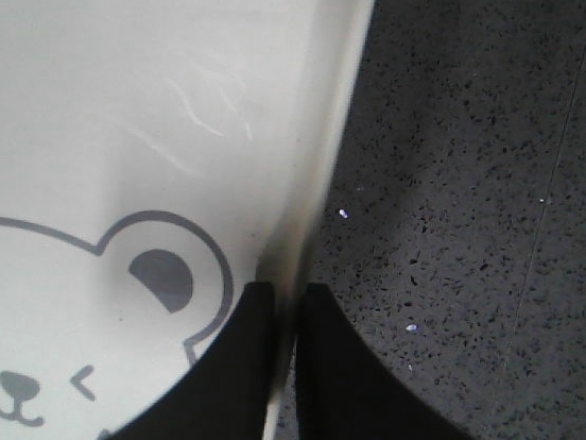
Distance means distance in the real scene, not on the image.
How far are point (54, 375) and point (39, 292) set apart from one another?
0.022 meters

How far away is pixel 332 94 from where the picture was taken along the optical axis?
0.131m

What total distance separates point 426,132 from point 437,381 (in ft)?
0.383

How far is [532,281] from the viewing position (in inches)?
9.72

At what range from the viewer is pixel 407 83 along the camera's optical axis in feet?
0.836

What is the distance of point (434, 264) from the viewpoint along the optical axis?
0.252 meters

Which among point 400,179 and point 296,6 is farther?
point 400,179

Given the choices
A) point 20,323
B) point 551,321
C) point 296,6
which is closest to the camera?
point 296,6

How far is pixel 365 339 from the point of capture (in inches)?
10.02

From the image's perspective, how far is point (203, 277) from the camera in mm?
135

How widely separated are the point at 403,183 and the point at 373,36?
0.074 m

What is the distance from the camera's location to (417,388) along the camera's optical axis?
0.251 m

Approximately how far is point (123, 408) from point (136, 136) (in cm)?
7.0

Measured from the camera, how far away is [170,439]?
6.3 cm

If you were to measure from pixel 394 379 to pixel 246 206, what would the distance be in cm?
6.3

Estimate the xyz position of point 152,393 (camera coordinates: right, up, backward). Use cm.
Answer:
(-3.6, -4.5, -13.9)

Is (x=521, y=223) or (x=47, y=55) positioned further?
(x=521, y=223)

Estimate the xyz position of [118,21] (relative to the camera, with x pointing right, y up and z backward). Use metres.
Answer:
(-0.041, 0.047, -0.122)

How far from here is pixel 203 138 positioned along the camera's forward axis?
0.420 feet

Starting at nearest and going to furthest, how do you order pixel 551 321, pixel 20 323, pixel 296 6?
pixel 296 6, pixel 20 323, pixel 551 321

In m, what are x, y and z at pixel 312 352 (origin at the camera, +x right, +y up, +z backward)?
(0.003, -0.022, -0.088)

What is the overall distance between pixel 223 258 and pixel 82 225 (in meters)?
0.038

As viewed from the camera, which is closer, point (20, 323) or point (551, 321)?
point (20, 323)
